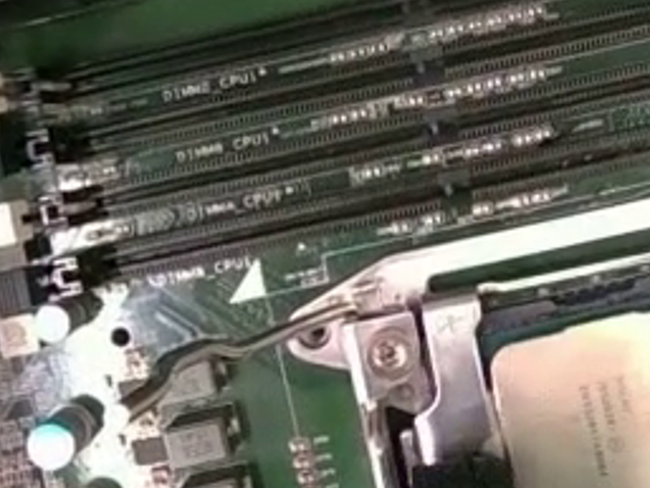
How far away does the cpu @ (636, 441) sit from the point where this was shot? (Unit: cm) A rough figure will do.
About 16 centimetres.

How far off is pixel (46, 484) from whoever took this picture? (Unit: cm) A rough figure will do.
The camera is 18 centimetres from pixel (46, 484).

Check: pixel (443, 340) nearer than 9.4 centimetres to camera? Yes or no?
No

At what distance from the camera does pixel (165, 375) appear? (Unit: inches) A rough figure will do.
7 inches from the camera.

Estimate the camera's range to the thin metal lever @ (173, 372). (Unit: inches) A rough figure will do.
Looks like 7 inches.

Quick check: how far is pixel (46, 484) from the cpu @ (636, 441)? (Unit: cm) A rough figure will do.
Around 10 centimetres, point to point.

